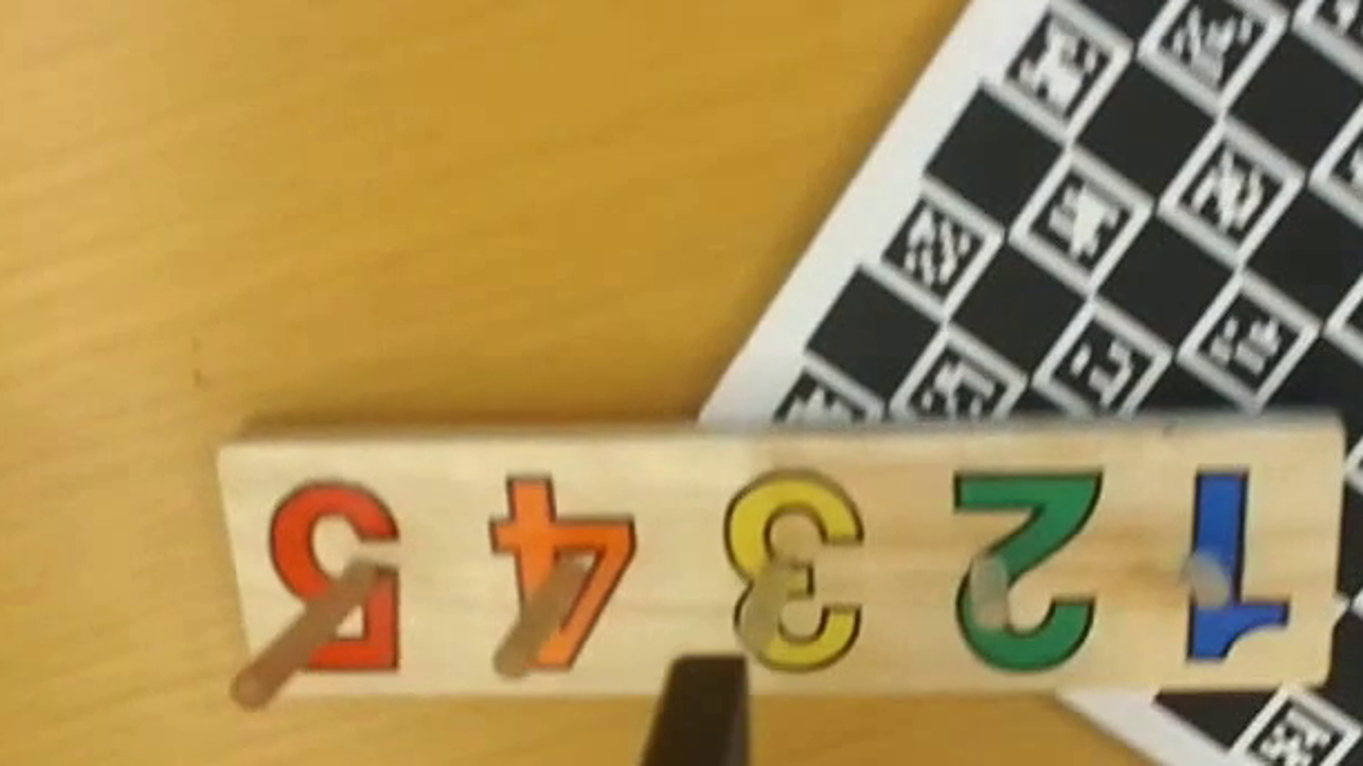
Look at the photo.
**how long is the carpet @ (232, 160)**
I can't tell, because I don't see any carpet.

